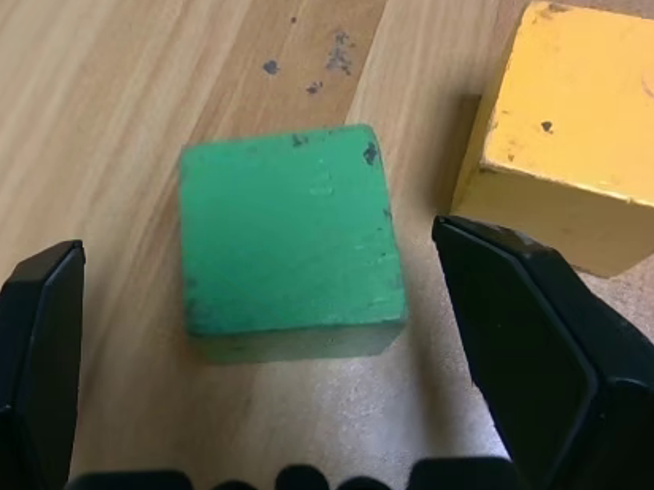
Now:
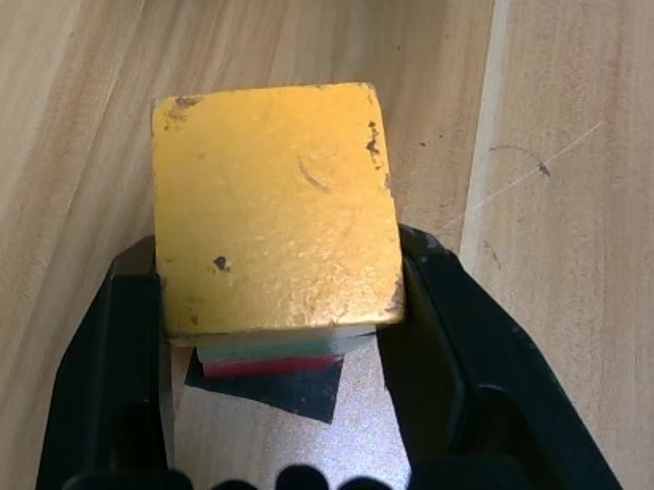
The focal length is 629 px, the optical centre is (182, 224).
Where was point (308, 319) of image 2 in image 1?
moved
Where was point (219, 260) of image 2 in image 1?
moved
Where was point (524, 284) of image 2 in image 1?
out of view
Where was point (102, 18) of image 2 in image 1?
out of view
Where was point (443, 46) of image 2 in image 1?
out of view
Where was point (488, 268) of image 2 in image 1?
out of view
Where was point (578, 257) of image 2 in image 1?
out of view
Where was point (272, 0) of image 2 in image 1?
out of view
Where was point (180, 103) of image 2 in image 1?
moved
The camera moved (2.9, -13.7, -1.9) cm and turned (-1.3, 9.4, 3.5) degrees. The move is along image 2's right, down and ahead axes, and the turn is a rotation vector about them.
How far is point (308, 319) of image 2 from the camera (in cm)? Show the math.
Same point in image 1: it moved, so can't triangulate
Estimated depth ≈ 10.4 cm
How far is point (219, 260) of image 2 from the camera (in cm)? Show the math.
Same point in image 1: it moved, so can't triangulate
Estimated depth ≈ 10.6 cm
